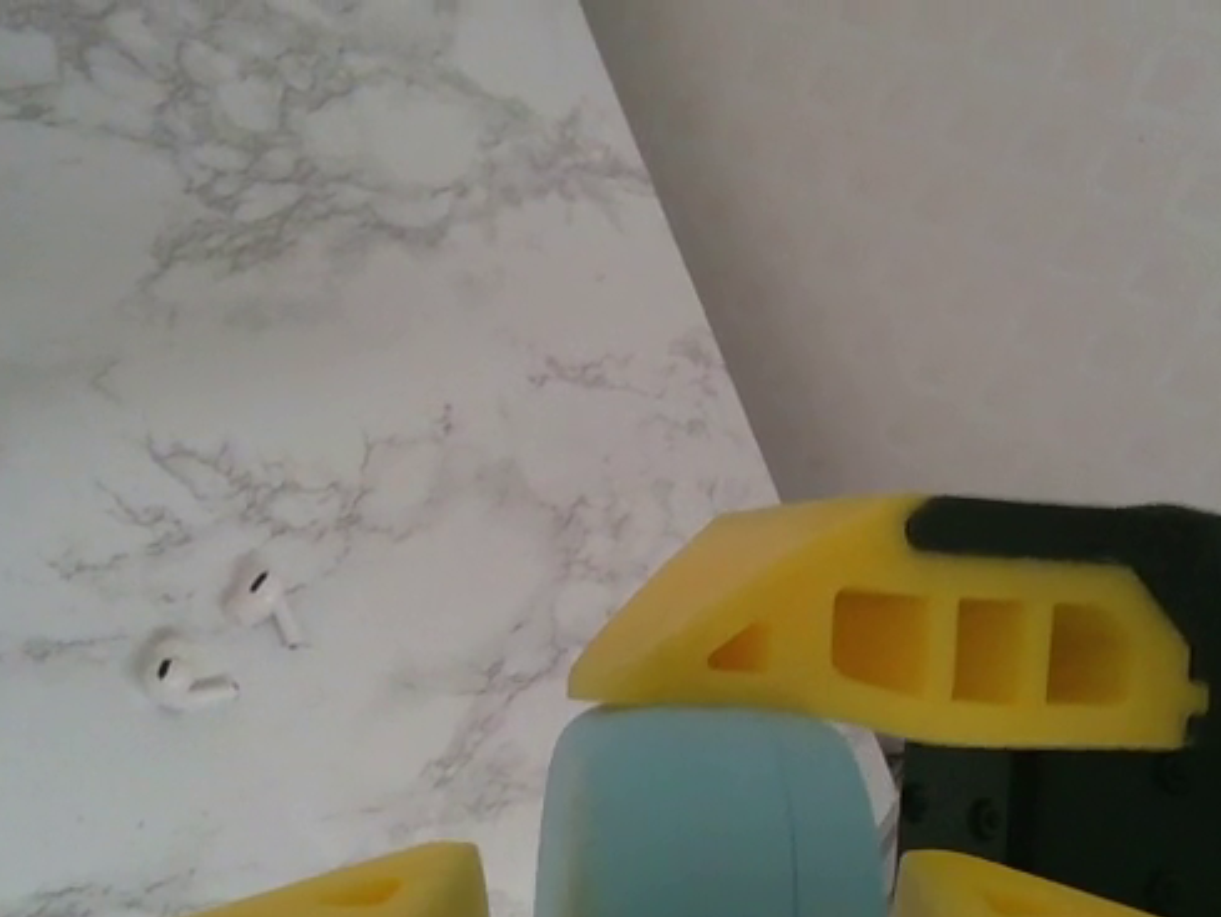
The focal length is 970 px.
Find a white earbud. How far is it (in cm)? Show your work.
Position in the image: (170, 674)
Endpoints: (148, 653), (212, 705)
Size in pixels = sqrt((212 - 148)^2 + (705 - 653)^2) = 82 px
Actual size: about 2.7 cm
Depth = focal length * actual size / size in pixels = 970 * 2.7 / 82 = 31.9 cm
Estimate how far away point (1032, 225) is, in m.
0.613
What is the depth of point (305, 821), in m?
0.356
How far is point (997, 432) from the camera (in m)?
0.666
